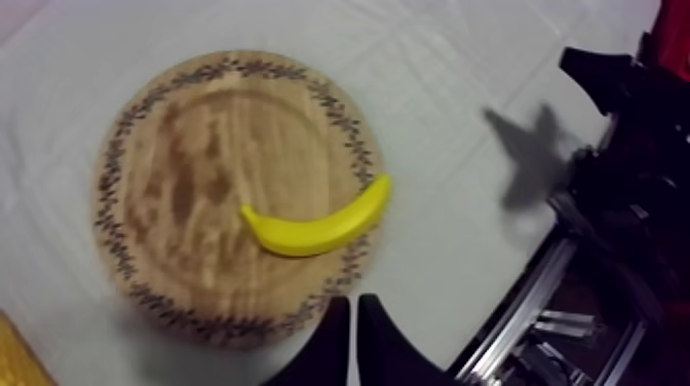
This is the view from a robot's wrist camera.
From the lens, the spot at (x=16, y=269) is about 29 cm away.
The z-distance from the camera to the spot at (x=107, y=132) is 33 cm.
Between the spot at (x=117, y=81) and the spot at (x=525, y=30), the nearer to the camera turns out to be the spot at (x=117, y=81).
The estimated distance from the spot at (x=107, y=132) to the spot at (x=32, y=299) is 19 cm.
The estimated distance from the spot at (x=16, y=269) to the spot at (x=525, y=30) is 65 cm.
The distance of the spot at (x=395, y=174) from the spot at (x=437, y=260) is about 9 cm.
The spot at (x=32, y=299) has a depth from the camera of 29 cm.
